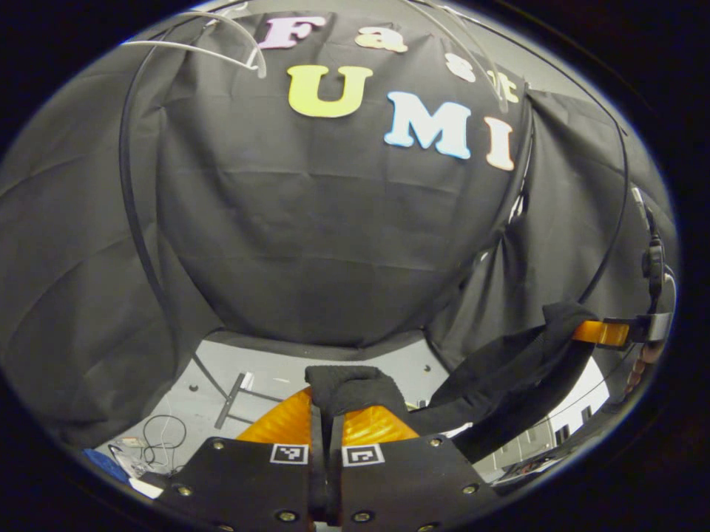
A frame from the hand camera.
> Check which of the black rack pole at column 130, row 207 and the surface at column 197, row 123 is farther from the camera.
the surface at column 197, row 123
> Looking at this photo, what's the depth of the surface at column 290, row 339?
116.6 cm
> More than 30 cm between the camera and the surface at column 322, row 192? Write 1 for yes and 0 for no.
1
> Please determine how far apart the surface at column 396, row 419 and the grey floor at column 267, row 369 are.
110.3 cm
